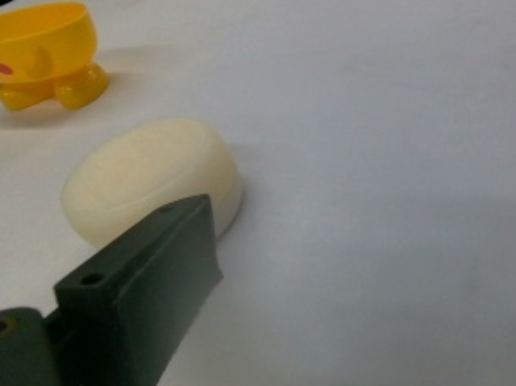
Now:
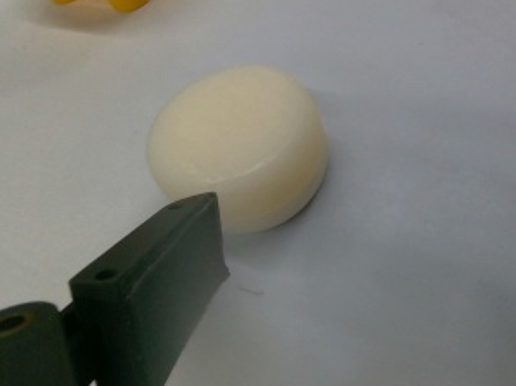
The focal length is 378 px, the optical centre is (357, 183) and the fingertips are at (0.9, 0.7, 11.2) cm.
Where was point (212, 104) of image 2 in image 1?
[127, 149]
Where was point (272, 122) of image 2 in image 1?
[179, 153]
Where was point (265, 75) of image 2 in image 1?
[178, 121]
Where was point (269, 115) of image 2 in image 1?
[176, 148]
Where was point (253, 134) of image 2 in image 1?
[160, 164]
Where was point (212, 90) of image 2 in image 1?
[129, 139]
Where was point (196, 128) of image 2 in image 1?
[109, 169]
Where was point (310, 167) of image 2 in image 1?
[215, 187]
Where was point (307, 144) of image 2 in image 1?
[209, 167]
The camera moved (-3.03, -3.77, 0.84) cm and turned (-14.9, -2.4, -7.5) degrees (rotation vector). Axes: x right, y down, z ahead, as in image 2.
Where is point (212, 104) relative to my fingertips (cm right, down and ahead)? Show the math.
Same point in image 1: (127, 149)
Lens distortion: small
Without the rotation = (127, 149) rotated by (14.9, 2.4, 7.5) degrees = (146, 17)
Parallax in y = 17 - 104 = -87 px
Pixels from centre = 17 - 183 = -166 px
Depth = (focal length × move down - pixels from centre × move ahead) / parallax = (378 × (-3.77) - (-166) × 0.84) / (-87) = (-1425.06 - (-139.44)) / (-87) = -1285.62 / (-87) = 14.8 cm
Right of the camera = (x - centre x) × depth / focal length = (212 - 357) × 14.8 / 378 = -5.7 cm
Down from the camera = (y - centre y) × depth / focal length = (104 - 183) × 14.8 / 378 = -3.1 cm
Offset = (right, down, depth) - fingertips = (-5.7, -3.1, 14.8) - (0.9, 0.7, 11.2) = (-6.6, -3.8, 3.6) cm
Would closing now pinch that exact spot? no
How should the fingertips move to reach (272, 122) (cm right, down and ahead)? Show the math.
Same point in image 1: (179, 153)
Lens distortion: small
Without the rotation = (179, 153) rotated by (14.9, 2.4, 7.5) degrees = (200, 28)
Parallax in y = 28 - 122 = -94 px
Pixels from centre = 28 - 183 = -155 px
Depth = (focal length × move down - pixels from centre × move ahead) / parallax = (378 × (-3.77) - (-155) × 0.84) / (-94) = (-1425.06 - (-130.2)) / (-94) = -1294.86 / (-94) = 13.8 cm
Right of the camera = (x - centre x) × depth / focal length = (272 - 357) × 13.8 / 378 = -3.1 cm
Down from the camera = (y - centre y) × depth / focal length = (122 - 183) × 13.8 / 378 = -2.2 cm
Offset = (right, down, depth) - fingertips = (-3.1, -2.2, 13.8) - (0.9, 0.7, 11.2) = (-4.0, -2.9, 2.6) cm
Would closing now pinch that exact spot? no
